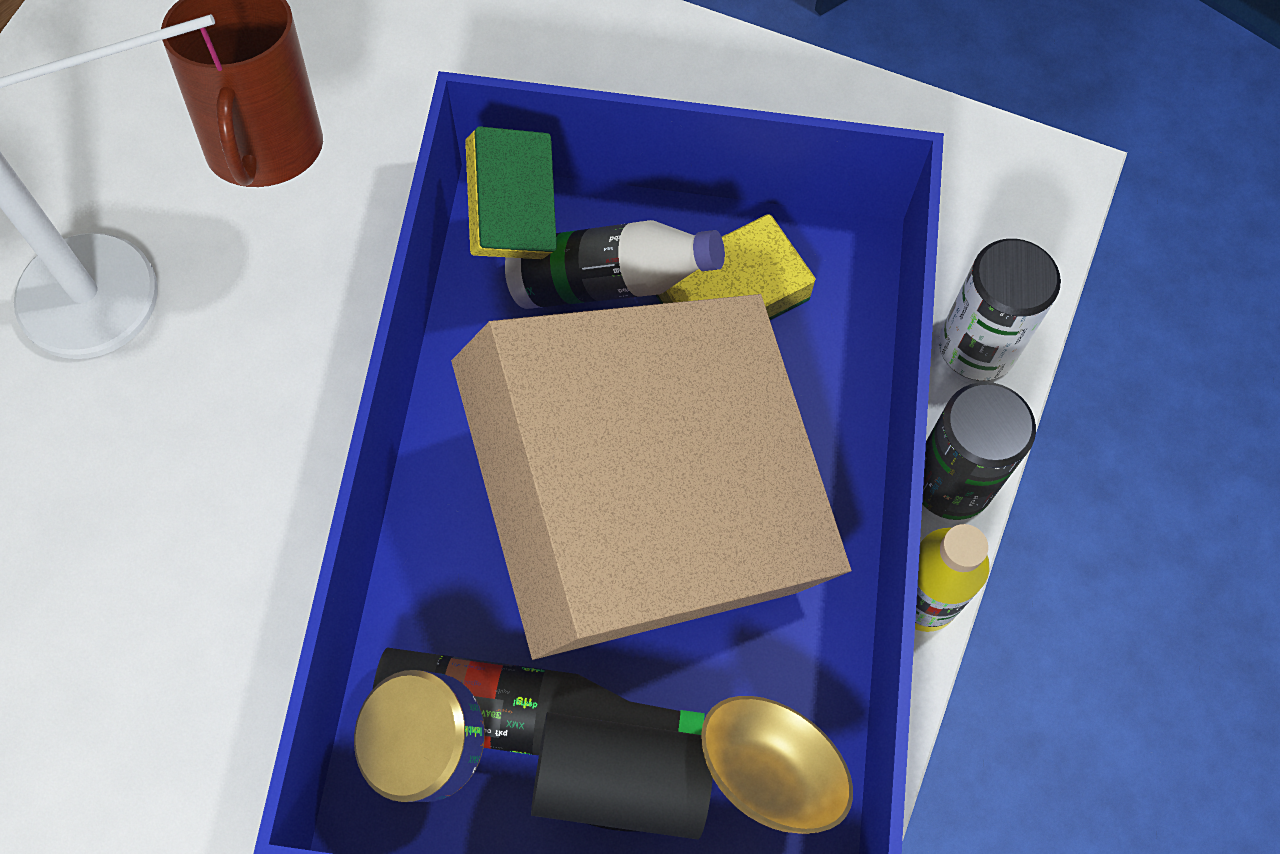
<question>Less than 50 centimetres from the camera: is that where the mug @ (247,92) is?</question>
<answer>no</answer>
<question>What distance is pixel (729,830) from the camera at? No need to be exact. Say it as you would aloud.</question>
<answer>ninety-seven centimetres</answer>
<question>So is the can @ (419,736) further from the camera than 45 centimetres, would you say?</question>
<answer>yes</answer>
